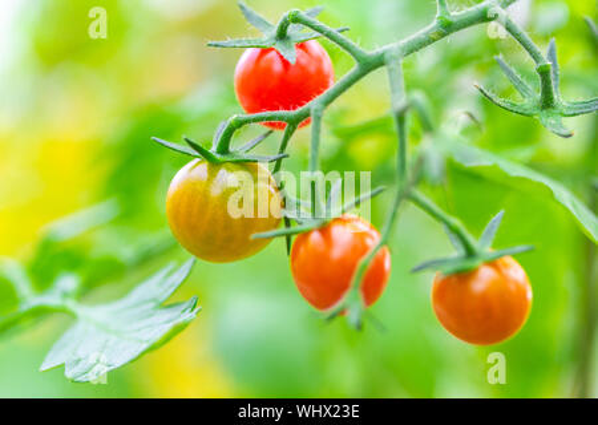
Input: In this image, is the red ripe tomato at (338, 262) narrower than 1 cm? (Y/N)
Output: N
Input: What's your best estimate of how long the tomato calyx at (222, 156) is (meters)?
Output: 0.030 m
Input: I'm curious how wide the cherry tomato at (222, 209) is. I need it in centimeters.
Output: 2.5 cm
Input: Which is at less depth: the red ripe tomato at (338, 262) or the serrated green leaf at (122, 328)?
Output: the red ripe tomato
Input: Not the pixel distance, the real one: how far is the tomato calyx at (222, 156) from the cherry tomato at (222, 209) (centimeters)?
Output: 1.2 cm
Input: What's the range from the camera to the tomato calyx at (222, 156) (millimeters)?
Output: 250 mm
